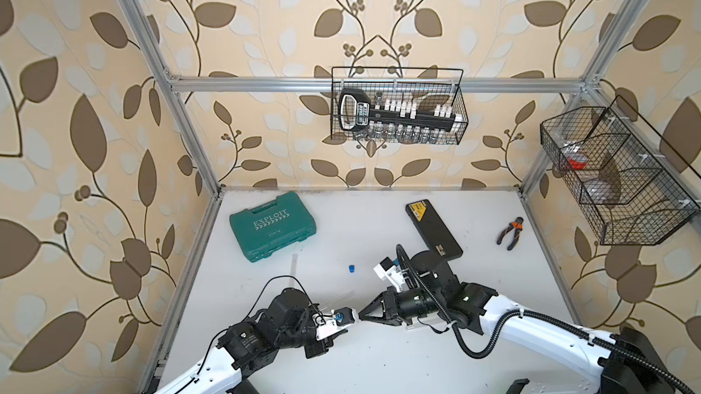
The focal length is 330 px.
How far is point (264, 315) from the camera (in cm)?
59.6
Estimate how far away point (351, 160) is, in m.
1.159
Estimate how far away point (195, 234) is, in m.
1.155
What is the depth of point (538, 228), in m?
1.170
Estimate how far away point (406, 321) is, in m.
0.686
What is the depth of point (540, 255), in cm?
104.8
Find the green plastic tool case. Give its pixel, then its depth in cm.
(261, 230), 104.8 cm
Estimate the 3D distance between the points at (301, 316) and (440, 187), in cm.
85.2
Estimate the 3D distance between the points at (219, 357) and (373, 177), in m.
0.854
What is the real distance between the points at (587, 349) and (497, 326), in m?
0.120
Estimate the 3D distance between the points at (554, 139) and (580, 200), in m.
0.168
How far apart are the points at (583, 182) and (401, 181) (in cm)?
61.9
